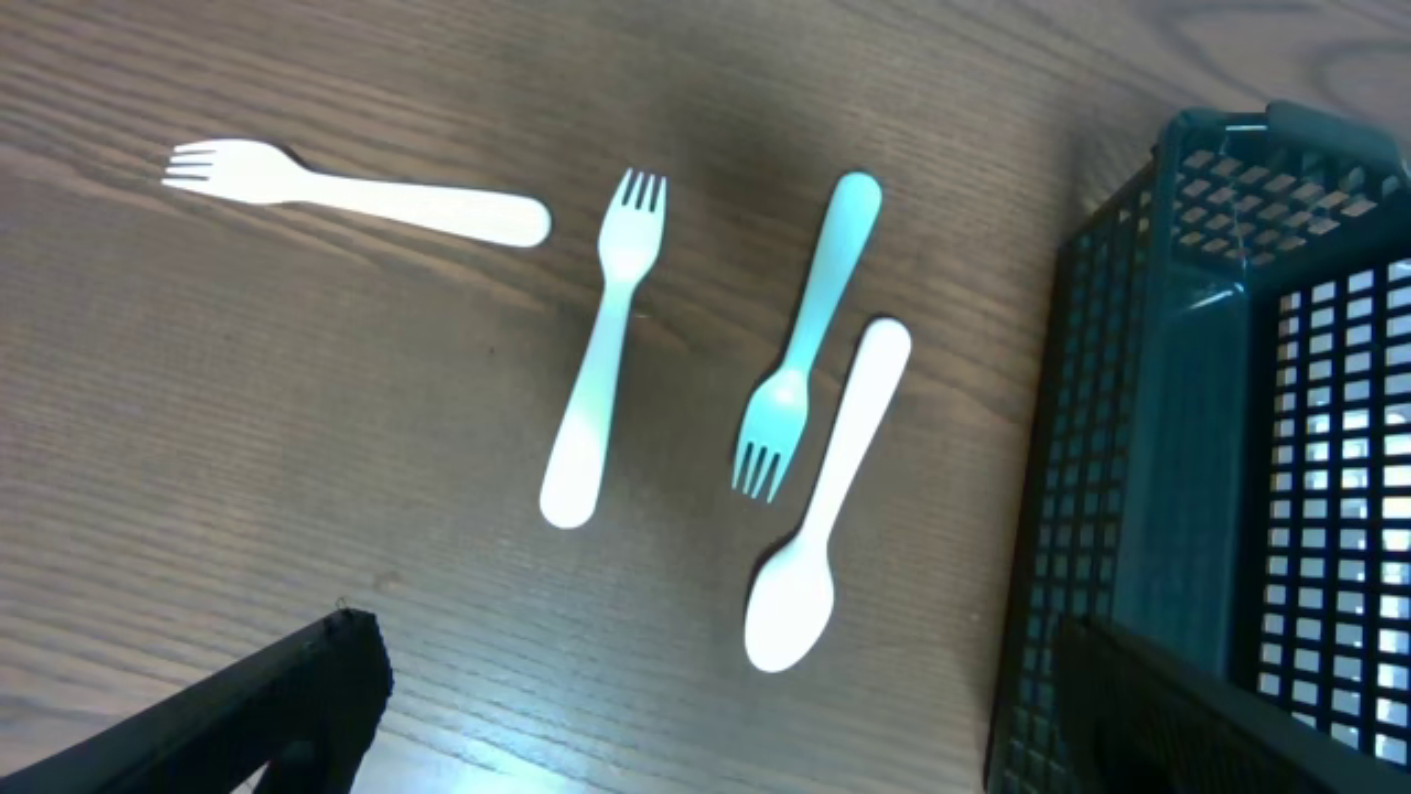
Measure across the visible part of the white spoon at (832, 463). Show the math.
Physical size ≈ 15.8 cm
Endpoints: (769, 672), (876, 320)
Size in pixels = √((876 - 769)² + (672 - 320)²) = 368 px
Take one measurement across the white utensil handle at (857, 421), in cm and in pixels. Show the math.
Physical size ≈ 10.5 cm
Endpoints: (812, 542), (895, 321)
Size in pixels = √((895 - 812)² + (542 - 321)²) = 236 px
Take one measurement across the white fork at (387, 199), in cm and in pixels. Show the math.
Physical size ≈ 15.9 cm
Endpoints: (173, 156), (547, 231)
Size in pixels = √((547 - 173)² + (231 - 156)²) = 381 px
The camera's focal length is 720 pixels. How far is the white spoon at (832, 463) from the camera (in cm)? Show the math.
Depth = focal length · physical size / size in pixels = 720 · 15.8 / 368 = 30.9 cm
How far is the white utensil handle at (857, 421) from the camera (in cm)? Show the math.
Depth = focal length · physical size / size in pixels = 720 · 10.5 / 236 = 32.0 cm
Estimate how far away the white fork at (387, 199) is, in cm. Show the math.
Depth = focal length · physical size / size in pixels = 720 · 15.9 / 381 = 30.0 cm
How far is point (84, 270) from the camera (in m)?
0.286
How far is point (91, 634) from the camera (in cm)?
26.2
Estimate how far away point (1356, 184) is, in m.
0.276
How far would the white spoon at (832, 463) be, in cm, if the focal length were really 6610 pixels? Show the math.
Depth = focal length · physical size / size in pixels = 6610 · 15.8 / 368 = 283.8 cm
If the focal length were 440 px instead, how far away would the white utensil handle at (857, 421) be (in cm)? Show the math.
Depth = focal length · physical size / size in pixels = 440 · 10.5 / 236 = 19.6 cm
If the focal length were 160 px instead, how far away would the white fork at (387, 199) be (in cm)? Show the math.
Depth = focal length · physical size / size in pixels = 160 · 15.9 / 381 = 6.7 cm
